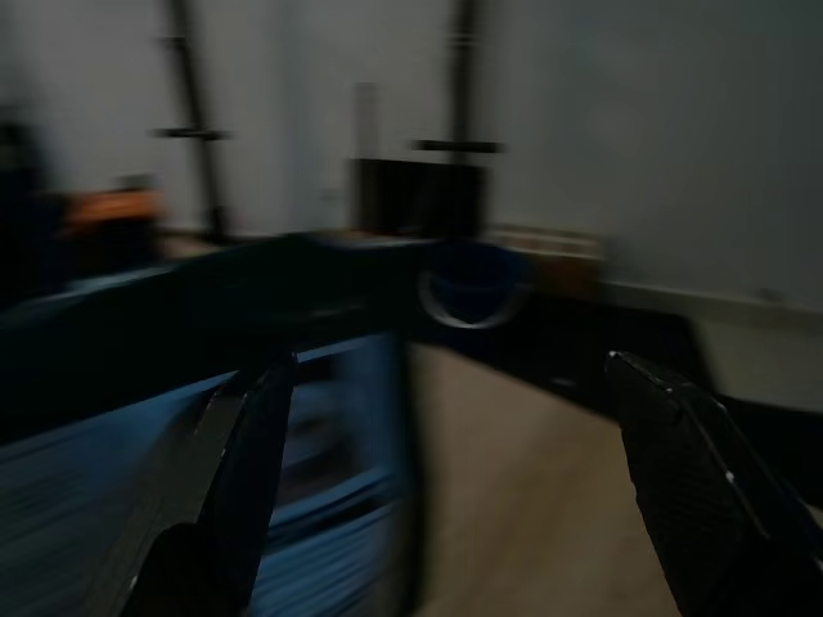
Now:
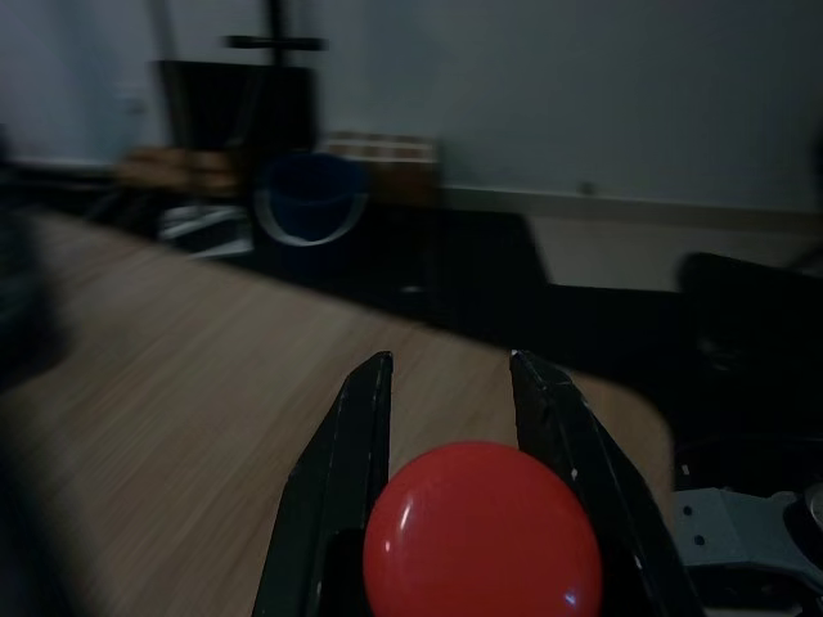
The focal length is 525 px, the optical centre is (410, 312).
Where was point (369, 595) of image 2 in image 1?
on the gripper
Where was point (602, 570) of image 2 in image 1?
on the gripper
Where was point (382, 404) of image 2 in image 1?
on the gripper
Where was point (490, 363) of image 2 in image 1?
hidden
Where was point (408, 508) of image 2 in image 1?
moved
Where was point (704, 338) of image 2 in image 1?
out of view
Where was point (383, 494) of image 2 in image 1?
on the gripper
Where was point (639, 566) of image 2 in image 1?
on the gripper
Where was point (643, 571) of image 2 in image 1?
on the gripper
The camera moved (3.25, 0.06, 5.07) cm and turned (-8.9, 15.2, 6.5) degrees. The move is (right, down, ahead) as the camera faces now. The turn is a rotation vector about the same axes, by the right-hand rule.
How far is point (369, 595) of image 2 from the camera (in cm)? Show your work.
In image 1: it moves with the camera, so can't triangulate
Estimated depth ≈ 5.8 cm
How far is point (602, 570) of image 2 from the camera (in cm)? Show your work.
In image 1: it moves with the camera, so can't triangulate
Estimated depth ≈ 6.1 cm
